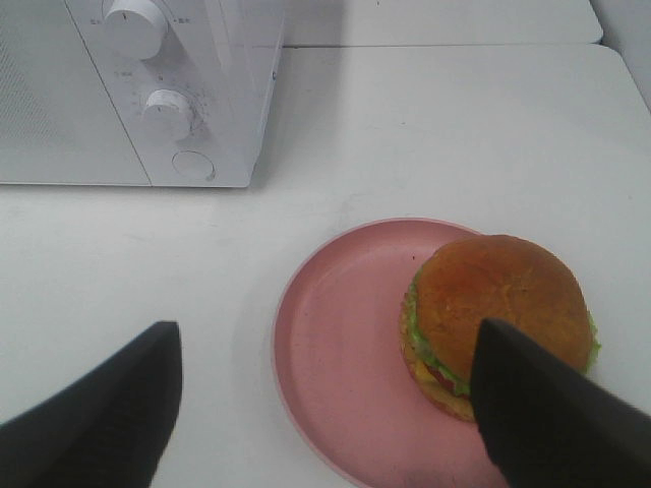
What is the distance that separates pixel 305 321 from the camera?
0.395m

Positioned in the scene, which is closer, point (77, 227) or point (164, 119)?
point (164, 119)

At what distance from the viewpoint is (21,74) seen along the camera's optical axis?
0.383 metres

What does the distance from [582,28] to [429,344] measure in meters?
0.506

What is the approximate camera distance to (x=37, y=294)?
42.7 centimetres

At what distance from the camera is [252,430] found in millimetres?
352

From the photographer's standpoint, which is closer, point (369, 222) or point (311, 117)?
point (369, 222)

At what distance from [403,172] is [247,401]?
0.255 m

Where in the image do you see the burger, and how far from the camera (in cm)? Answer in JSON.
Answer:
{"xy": [498, 306], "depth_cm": 28.6}

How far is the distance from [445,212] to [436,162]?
0.064 meters

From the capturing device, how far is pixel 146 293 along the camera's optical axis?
423 mm

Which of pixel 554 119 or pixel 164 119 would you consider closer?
pixel 164 119

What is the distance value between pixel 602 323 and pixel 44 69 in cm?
46.0

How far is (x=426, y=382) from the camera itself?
327mm

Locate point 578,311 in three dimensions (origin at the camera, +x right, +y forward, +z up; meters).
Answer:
(0.144, 0.291, -0.050)

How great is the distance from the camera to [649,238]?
43.7 cm

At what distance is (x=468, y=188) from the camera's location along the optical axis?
1.570 ft

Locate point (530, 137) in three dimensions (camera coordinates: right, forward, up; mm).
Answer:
(207, 516, 87)
